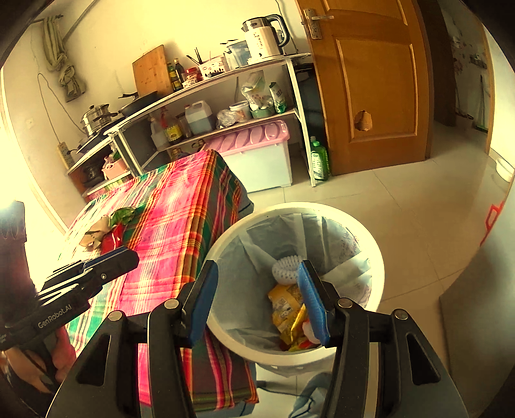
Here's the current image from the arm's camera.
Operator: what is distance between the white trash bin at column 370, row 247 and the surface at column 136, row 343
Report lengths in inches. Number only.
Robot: 10.1
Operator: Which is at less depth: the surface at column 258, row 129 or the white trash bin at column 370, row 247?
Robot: white trash bin at column 370, row 247
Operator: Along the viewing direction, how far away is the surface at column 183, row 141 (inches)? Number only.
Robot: 47.8
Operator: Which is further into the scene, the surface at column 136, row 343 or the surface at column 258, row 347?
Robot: surface at column 258, row 347
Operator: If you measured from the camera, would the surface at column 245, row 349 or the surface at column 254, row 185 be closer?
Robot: surface at column 245, row 349
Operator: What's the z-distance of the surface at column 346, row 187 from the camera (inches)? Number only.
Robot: 40.3
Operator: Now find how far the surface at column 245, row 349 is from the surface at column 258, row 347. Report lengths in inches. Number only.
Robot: 1.3
